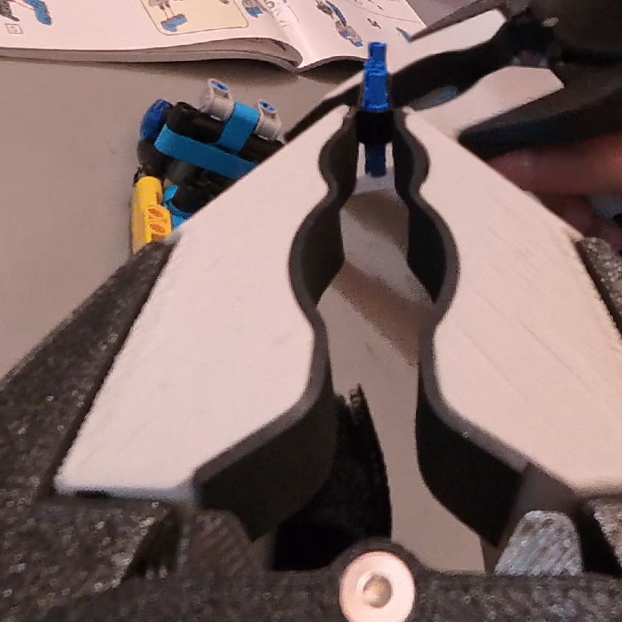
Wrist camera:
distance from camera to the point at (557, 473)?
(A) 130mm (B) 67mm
B
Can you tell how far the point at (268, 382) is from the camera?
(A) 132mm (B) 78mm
B
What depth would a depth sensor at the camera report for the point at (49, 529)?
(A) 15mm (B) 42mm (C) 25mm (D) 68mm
D
